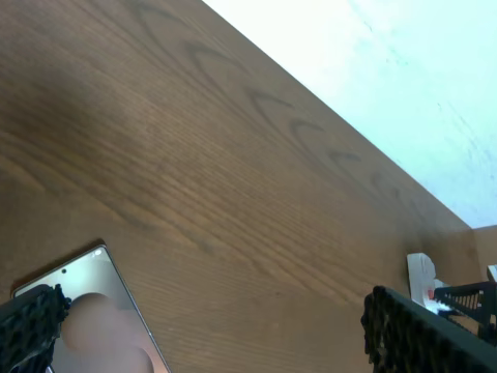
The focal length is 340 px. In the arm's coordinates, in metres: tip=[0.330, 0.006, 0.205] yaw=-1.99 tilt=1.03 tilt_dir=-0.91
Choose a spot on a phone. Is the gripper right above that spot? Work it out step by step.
Phone: pixel (105, 343)
Where the gripper would land: (35, 318)
Offset right in the image ≈ 0.053 m
Offset up in the image ≈ -0.017 m
Image right, in the arm's axes = (cos(yaw), sin(yaw)) = (cos(-1.99), sin(-1.99)) = (-0.407, -0.913)
Image up, in the arm's axes = (-sin(yaw), cos(yaw)) = (0.913, -0.407)
Move = offset right · image right + offset up · image up = 0.053 · (-0.407, -0.913) + (-0.017) · (0.913, -0.407) = (-0.037, -0.041) m
Goal = tip + move = (0.330, 0.006) + (-0.037, -0.041) = (0.293, -0.035) m
Distance to move = √((-0.037)² + (-0.041)²) = 0.055 m
Lined up (within 0.02 m)? 0.055 ≥ 0.02, so no
